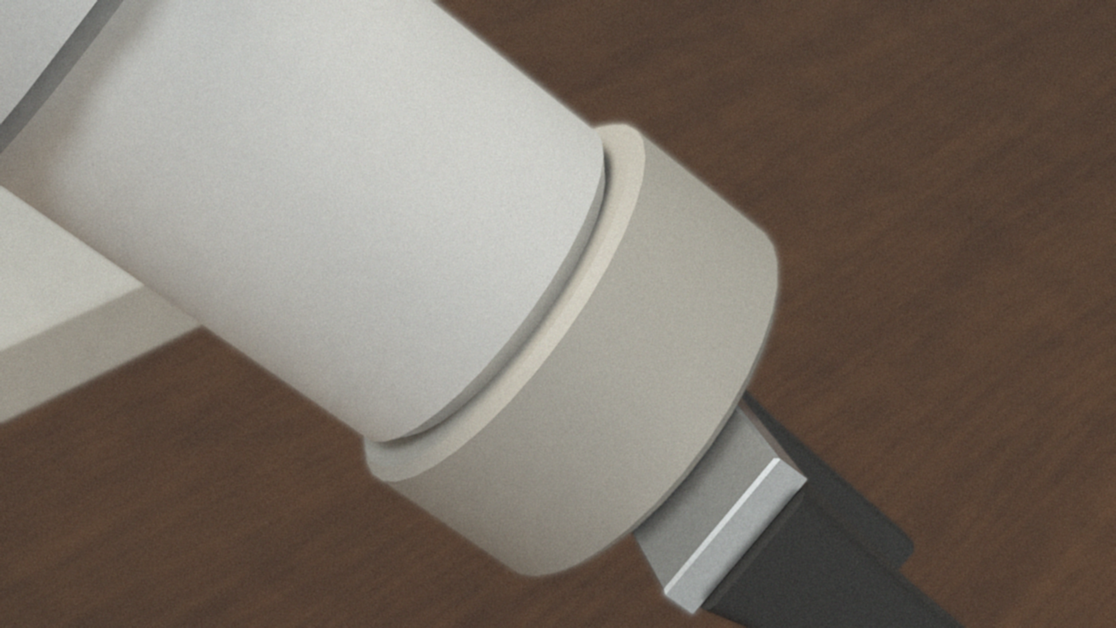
**From where the camera sits, does the spot at pixel x=461, y=618 lie nearer than the spot at pixel x=512, y=411? Reply YES or NO.**
NO.

**Estimate the camera's range to the spot at pixel x=787, y=434.**
0.35 metres.

**Camera distance of the spot at pixel x=625, y=543?**
1.80 metres.

**Find the depth of the spot at pixel x=905, y=100.**
2.67 metres.

**Is the spot at pixel x=855, y=416 out past 3.6 metres from the camera? Reply YES or NO.**
NO.

